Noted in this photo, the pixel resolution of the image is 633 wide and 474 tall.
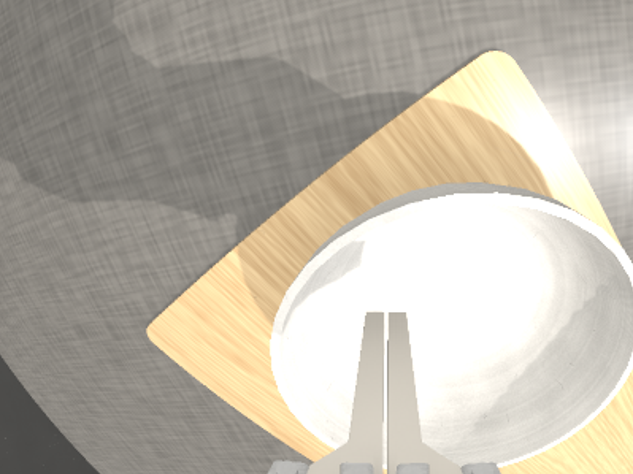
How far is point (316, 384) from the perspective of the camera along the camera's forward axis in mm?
169

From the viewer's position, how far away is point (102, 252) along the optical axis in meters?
0.209

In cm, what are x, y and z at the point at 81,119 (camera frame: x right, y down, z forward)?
(-10.9, -5.2, 17.6)

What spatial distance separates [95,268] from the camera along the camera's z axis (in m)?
0.215

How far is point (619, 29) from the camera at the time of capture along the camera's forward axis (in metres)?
0.123

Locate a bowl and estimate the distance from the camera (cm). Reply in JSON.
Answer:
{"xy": [476, 319], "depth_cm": 18.5}

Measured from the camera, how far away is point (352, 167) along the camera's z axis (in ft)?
0.543

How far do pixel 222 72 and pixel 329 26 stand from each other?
4.4 centimetres

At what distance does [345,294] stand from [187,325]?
3.64 inches

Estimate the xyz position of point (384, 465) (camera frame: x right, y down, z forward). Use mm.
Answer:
(26, 97, 167)

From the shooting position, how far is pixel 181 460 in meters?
0.295

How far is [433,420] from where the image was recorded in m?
0.183

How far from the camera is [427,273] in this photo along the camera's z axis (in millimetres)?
178
